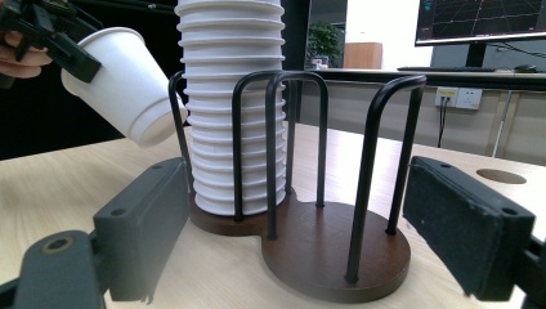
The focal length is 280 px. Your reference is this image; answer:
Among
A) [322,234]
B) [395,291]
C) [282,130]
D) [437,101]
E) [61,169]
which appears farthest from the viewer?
[437,101]

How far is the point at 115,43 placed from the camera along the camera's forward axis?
25.0 cm

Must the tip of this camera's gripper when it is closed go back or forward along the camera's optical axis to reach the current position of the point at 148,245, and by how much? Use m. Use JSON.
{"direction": "back", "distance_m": 0.045}

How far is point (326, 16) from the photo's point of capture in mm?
5111

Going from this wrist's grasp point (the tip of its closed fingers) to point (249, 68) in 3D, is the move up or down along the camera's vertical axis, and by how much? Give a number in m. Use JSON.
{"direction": "up", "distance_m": 0.069}

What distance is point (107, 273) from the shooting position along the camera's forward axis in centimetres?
6.3

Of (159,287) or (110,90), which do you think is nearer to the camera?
(159,287)

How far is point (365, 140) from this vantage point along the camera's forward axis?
13.6 centimetres

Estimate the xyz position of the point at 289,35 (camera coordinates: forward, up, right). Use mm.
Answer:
(1319, 560, 78)

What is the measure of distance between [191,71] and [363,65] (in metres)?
4.573

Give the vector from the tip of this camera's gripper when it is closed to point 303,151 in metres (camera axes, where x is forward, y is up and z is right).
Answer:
(0.335, 0.011, 0.040)

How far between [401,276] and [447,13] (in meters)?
1.884

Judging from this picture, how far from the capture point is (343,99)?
5.396 ft

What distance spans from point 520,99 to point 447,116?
267mm

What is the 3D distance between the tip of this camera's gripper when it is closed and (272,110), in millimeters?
77

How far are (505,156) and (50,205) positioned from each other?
5.153 feet

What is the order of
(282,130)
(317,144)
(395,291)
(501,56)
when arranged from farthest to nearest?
(501,56) → (317,144) → (282,130) → (395,291)

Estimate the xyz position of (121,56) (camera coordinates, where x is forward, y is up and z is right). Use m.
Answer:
(0.250, 0.088, -0.135)

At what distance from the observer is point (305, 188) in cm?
31.8

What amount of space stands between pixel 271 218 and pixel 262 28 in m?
0.138

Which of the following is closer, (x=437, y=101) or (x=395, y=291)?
(x=395, y=291)

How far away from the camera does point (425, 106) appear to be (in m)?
1.381

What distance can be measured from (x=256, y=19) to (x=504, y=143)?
4.736ft

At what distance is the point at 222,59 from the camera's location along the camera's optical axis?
0.198 metres

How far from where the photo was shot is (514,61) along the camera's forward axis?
150.7cm

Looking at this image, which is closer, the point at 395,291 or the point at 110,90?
the point at 395,291

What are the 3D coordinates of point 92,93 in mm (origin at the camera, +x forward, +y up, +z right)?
(251, 55, -163)
